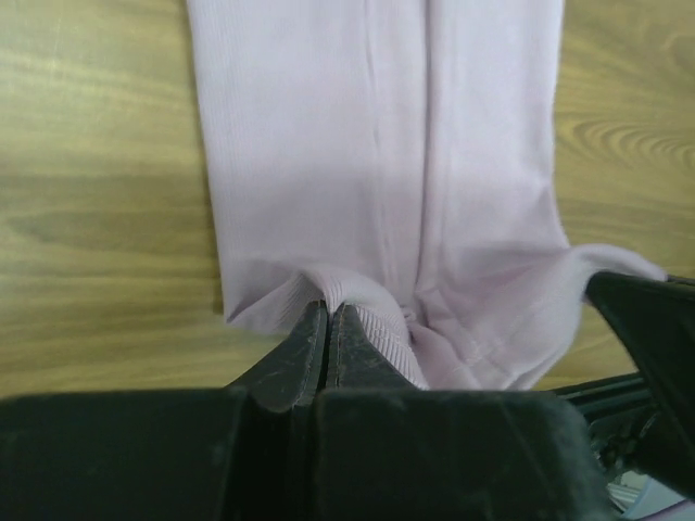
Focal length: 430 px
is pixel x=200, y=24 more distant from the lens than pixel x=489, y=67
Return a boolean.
false
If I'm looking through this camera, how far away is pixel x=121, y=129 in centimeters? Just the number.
15.6
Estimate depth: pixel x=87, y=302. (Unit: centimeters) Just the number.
16.4
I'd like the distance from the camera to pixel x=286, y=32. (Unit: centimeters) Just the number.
17.2
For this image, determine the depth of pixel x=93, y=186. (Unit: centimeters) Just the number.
15.6
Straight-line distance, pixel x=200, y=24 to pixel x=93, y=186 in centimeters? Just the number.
7.2
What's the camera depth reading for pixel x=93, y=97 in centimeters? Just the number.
14.9
